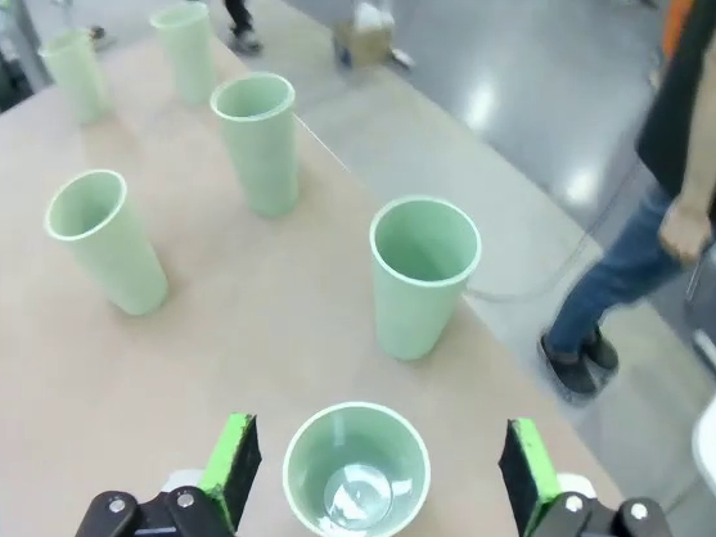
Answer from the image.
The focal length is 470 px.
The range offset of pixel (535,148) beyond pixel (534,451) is 78.8 inches.
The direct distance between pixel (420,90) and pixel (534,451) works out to 96.6 inches.
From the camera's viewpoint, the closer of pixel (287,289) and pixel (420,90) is pixel (287,289).
